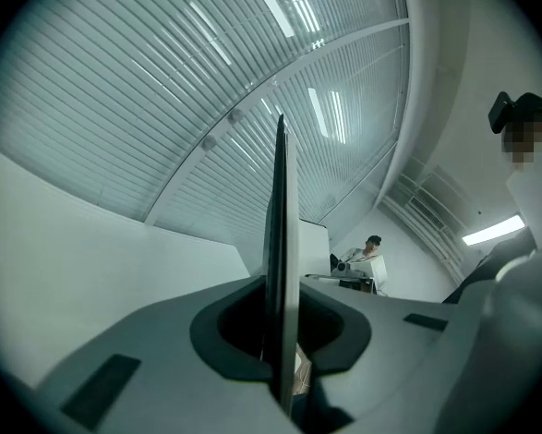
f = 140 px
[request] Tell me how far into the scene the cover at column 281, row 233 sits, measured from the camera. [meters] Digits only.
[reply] 0.089
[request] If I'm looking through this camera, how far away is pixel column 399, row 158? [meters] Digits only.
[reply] 1.590
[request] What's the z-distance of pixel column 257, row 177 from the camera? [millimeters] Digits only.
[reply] 563
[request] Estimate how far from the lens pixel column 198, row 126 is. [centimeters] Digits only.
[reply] 31.1
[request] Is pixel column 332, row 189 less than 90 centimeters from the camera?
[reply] nope
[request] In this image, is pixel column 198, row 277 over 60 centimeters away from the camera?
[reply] nope
